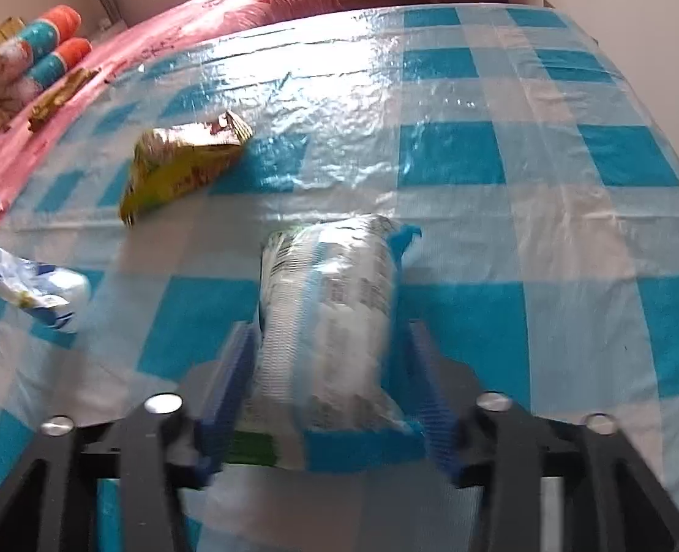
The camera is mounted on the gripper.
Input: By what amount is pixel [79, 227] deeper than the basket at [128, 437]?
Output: I can't find the basket in this picture.
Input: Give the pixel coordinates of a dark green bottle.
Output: I can't tell, because I don't see any dark green bottle.
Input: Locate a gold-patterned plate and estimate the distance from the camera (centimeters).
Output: I can't answer that: there isn't a gold-patterned plate in the photo.
